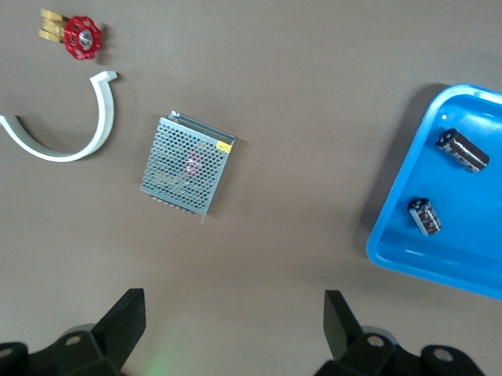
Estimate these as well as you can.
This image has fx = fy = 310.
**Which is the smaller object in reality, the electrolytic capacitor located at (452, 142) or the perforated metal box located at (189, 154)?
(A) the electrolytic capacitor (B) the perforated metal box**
(A) the electrolytic capacitor

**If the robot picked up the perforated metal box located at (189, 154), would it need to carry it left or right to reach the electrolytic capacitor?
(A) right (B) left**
(A) right

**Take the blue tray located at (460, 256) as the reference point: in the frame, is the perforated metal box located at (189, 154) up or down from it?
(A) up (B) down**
(A) up

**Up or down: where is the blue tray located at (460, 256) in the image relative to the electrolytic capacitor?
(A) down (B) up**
(A) down

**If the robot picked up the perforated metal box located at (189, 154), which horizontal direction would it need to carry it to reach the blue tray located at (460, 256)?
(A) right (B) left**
(A) right

